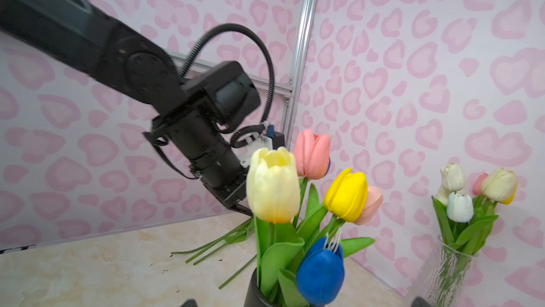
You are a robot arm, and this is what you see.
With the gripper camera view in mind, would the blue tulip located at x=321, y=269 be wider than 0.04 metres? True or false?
false
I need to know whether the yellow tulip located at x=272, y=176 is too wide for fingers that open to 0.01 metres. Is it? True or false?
true
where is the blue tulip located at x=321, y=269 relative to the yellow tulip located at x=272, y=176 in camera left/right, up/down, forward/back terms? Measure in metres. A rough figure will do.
right by 0.03 metres; down by 0.05 metres; forward by 0.02 metres
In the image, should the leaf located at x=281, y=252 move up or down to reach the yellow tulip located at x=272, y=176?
up
